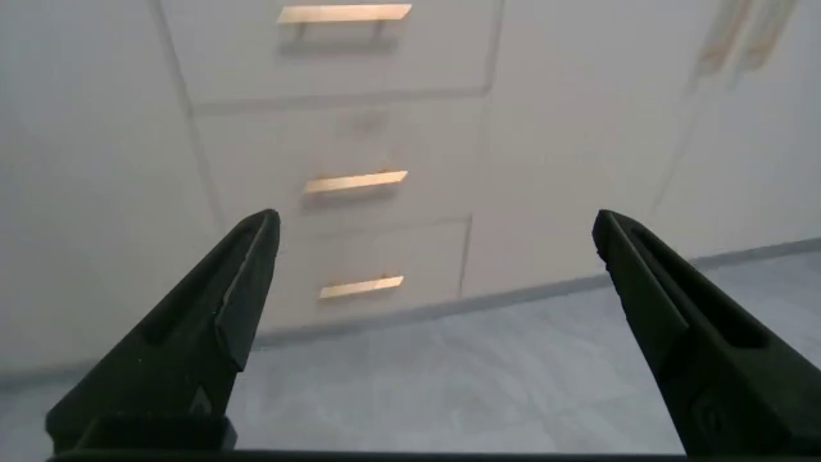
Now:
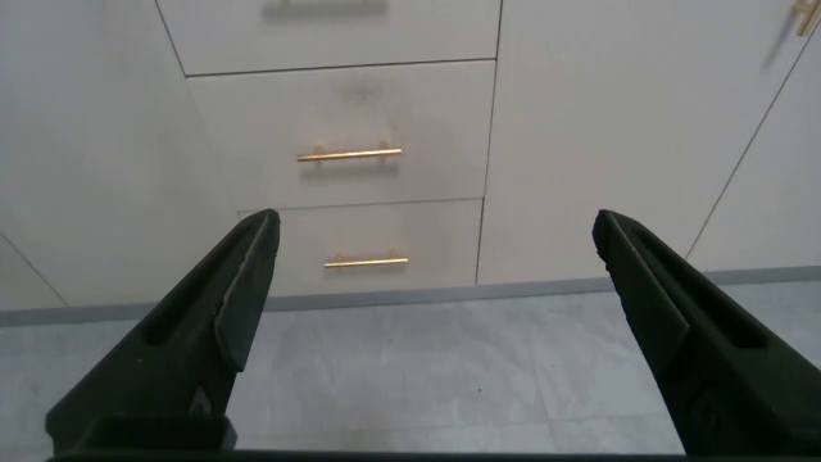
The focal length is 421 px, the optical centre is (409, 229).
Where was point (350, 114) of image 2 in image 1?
[355, 143]
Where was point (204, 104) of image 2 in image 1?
[209, 136]
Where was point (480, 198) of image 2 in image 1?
[466, 219]
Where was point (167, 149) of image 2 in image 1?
[162, 183]
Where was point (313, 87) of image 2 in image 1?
[322, 119]
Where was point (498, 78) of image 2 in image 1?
[487, 109]
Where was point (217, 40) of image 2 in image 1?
[232, 73]
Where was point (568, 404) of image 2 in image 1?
[555, 399]
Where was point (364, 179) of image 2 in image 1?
[362, 204]
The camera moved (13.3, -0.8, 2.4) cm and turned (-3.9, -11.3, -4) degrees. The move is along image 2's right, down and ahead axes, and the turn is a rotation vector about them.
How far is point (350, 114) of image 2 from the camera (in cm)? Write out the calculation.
Match in image 1: (355, 143)
Lens distortion: small
Without the rotation = (355, 143) rotated by (3.9, 11.3, 4) degrees = (445, 112)
Parallax in x = 445 − 350 = 95 px
Pixels from centre = 445 − 409 = 36 px
Depth = (focal length × move right − pixels from centre × move ahead) ÷ parallax = (421 × 13.3 − 36 × 2.4) ÷ 95 = (5599.3 − 86.4) ÷ 95 = 5512.9 ÷ 95 = 58.0 cm
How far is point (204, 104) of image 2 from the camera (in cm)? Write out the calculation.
Match in image 1: (209, 136)
Lens distortion: small
Without the rotation = (209, 136) rotated by (3.9, 11.3, 4) degrees = (308, 103)
Parallax in x = 308 − 204 = 104 px
Pixels from centre = 308 − 409 = -101 px
Depth = (focal length × move right − pixels from centre × move ahead) ÷ parallax = (421 × 13.3 − (-101) × 2.4) ÷ 104 = (5599.3 − (-242.4)) ÷ 104 = 5841.7 ÷ 104 = 56.2 cm
